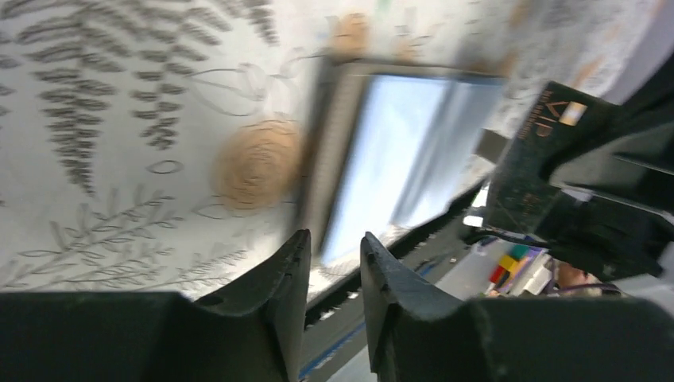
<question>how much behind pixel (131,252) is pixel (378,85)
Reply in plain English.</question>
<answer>Approximately 2.2cm.</answer>
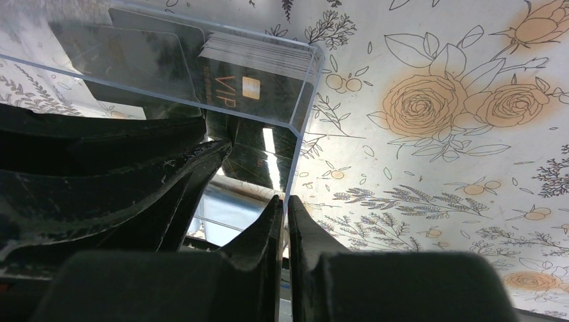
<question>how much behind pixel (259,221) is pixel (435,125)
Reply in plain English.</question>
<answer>Approximately 5.4cm.</answer>
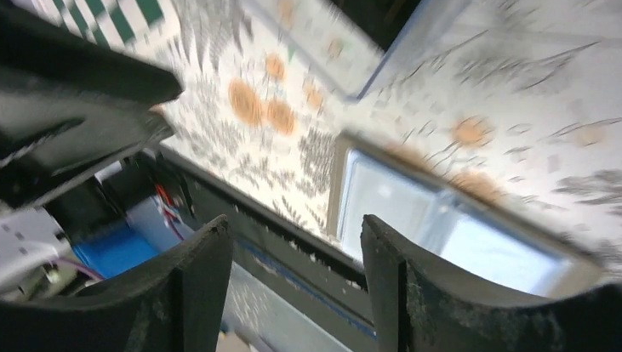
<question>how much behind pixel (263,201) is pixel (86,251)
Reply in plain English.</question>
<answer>Approximately 45.4cm.</answer>
